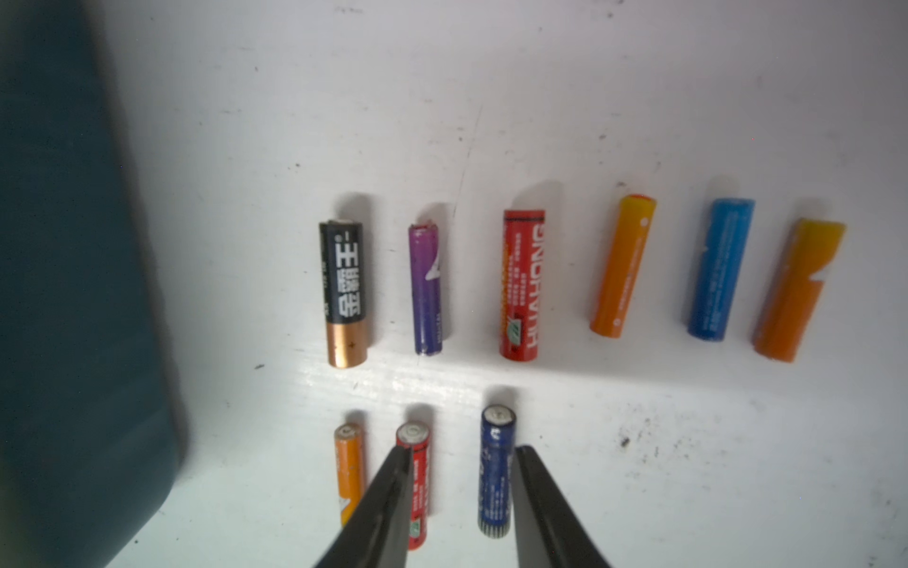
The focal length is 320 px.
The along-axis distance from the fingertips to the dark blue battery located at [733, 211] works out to 3.1 cm.
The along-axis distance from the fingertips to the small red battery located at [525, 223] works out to 3.1 cm.
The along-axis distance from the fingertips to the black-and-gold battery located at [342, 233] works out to 3.4 cm.
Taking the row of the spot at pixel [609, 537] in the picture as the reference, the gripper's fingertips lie above it.
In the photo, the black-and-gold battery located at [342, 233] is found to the left of the gripper.
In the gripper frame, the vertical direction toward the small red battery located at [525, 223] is up.
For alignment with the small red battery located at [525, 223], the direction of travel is right.
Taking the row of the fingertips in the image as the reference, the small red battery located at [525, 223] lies above it.
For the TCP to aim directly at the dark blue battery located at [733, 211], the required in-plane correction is 8.2 cm right and 6.3 cm up.
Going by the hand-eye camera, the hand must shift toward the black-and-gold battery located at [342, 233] up.
